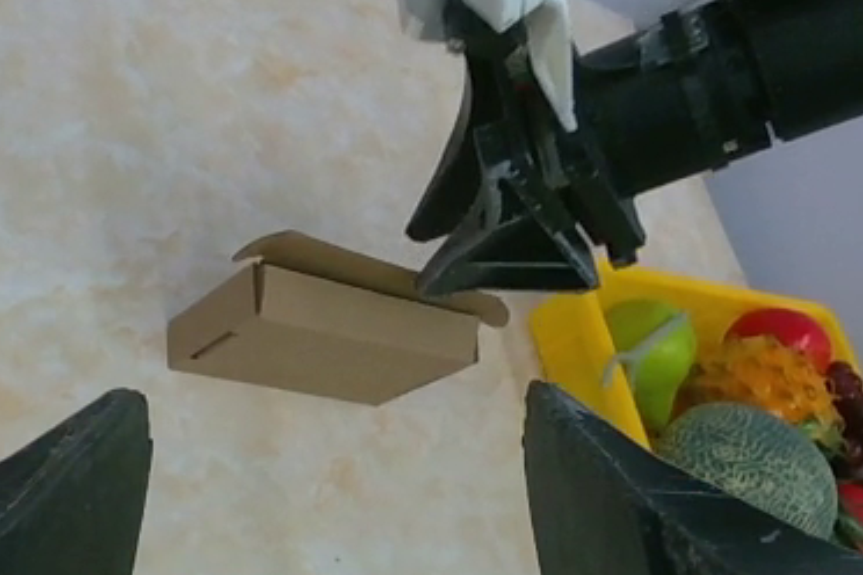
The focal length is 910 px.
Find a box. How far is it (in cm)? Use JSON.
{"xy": [318, 318], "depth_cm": 40.2}
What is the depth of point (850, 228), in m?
0.873
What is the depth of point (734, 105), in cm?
30.8
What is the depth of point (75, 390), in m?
0.411
